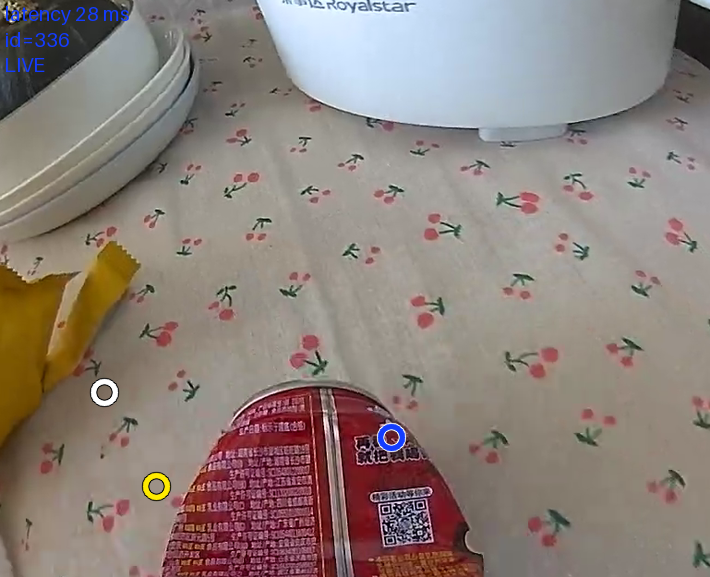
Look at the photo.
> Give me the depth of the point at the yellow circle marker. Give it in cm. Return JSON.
{"value_cm": 17.4}
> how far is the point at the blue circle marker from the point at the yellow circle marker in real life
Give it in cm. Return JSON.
{"value_cm": 9.6}
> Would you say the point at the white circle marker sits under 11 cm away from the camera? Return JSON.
{"value": false}
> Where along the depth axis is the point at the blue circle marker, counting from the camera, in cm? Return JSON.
{"value_cm": 12.4}
